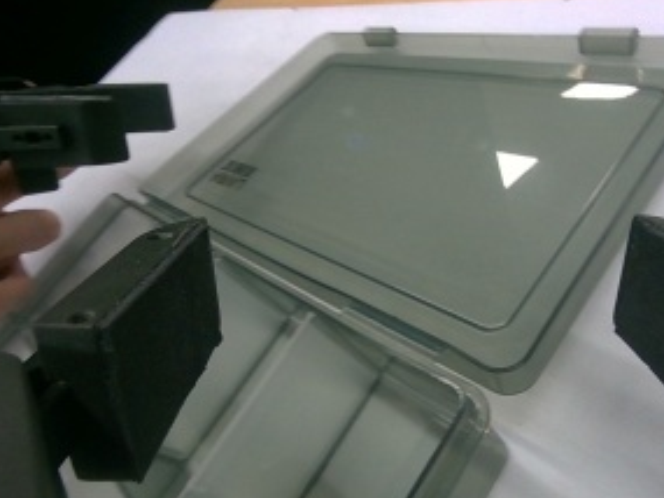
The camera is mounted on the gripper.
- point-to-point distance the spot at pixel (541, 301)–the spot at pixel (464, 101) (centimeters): 10.5
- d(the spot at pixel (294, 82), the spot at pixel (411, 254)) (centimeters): 14.3
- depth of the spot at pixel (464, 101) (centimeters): 21.3
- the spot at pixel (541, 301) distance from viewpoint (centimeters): 14.5
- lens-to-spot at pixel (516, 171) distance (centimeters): 17.8
